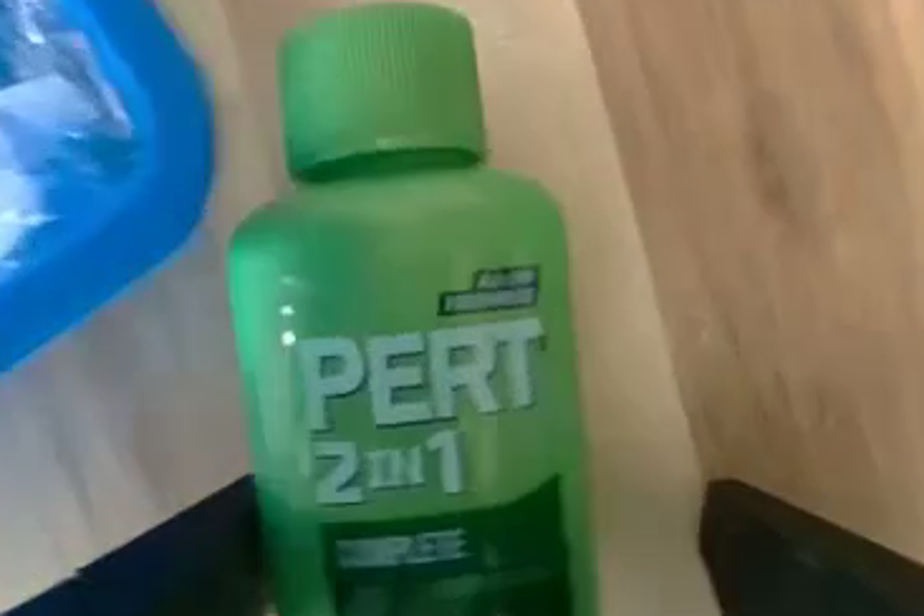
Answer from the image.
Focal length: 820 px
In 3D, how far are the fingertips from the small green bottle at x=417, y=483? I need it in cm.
Distance is 3.3 cm.
